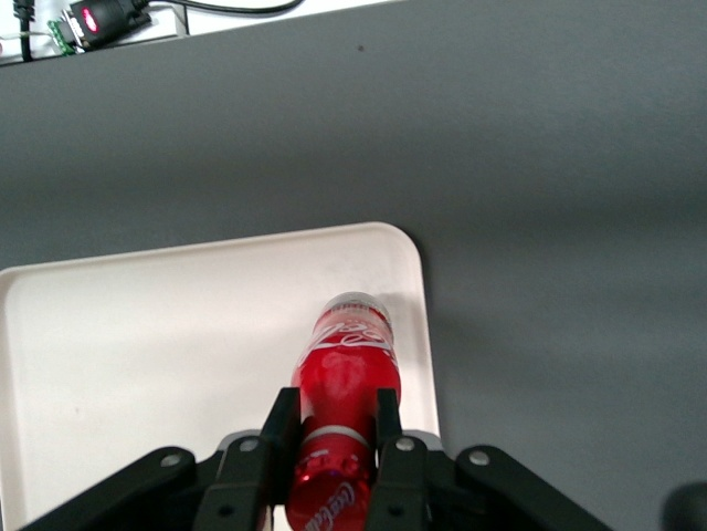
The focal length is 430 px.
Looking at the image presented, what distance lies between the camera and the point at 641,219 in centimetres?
31.7

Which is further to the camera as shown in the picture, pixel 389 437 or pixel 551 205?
pixel 551 205

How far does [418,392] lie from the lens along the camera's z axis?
0.33m

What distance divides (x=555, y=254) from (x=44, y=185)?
426mm

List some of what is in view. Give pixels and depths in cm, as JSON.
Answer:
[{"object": "coke bottle", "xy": [339, 382], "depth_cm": 15.1}]

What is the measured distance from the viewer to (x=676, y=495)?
1.038 feet

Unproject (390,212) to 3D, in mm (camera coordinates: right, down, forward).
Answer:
(25, -42, 335)

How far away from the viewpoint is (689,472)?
12.41 inches

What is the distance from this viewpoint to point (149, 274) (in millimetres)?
354

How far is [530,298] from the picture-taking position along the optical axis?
0.33 metres

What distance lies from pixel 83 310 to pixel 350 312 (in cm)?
27.5

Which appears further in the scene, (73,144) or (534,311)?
(73,144)

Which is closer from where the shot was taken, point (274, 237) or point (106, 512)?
point (106, 512)

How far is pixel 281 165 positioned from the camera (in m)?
0.34

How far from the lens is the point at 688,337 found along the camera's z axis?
0.31 metres

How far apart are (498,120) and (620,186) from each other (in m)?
0.10

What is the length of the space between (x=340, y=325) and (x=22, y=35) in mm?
398

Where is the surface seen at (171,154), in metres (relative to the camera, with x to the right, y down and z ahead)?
(-0.155, -0.093, 0.352)
